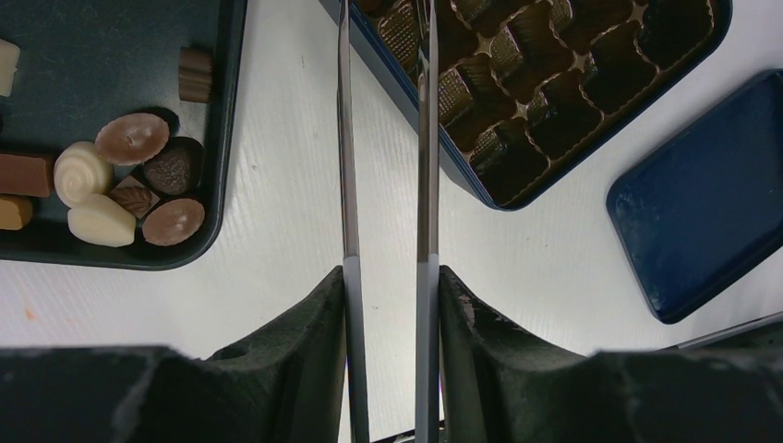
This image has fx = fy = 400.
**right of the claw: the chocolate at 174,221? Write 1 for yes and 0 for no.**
0

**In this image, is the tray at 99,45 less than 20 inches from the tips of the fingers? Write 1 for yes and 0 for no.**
1

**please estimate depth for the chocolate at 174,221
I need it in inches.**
9.1

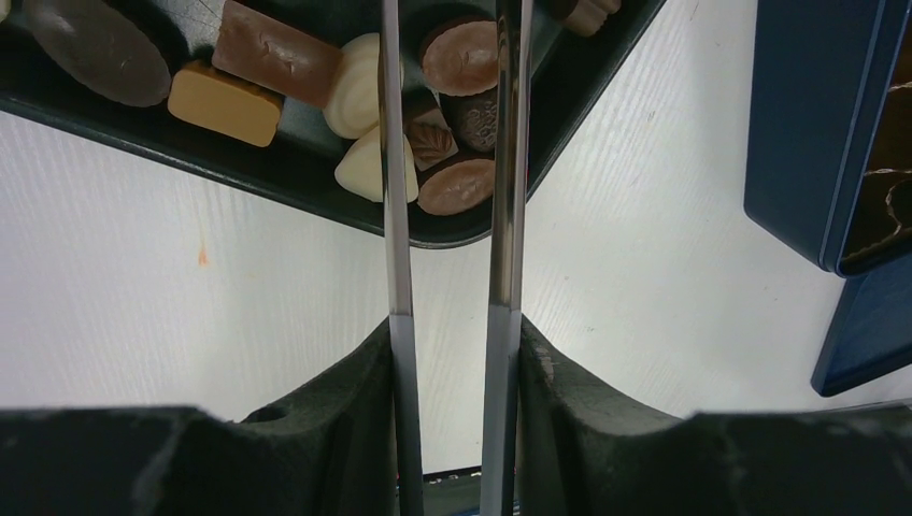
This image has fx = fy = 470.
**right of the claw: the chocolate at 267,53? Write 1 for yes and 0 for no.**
0

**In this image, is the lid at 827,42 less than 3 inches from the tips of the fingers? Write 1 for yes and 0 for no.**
0

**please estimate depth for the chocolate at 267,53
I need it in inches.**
5.7

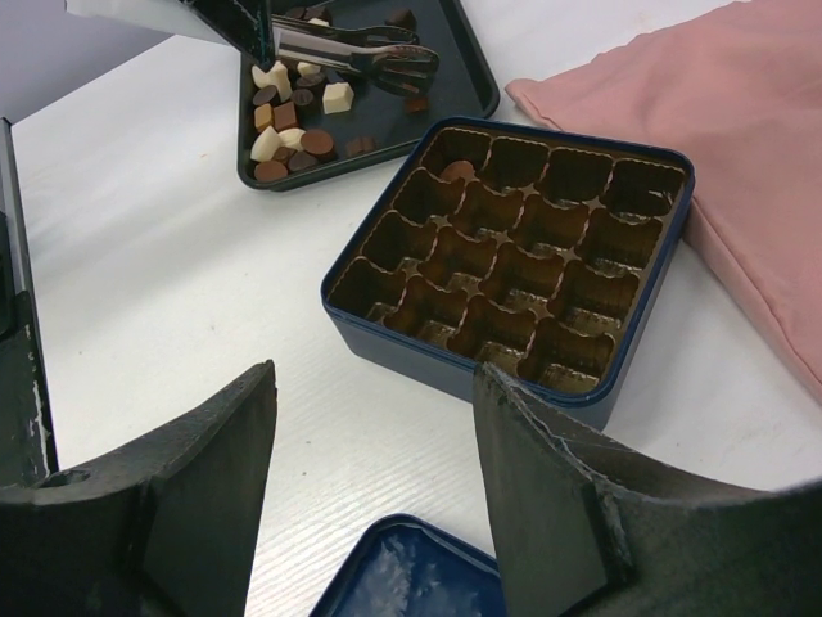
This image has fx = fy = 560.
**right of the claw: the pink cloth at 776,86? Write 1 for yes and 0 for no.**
1

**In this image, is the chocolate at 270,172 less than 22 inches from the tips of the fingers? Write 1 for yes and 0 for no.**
1

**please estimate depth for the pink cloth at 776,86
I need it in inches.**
14.7

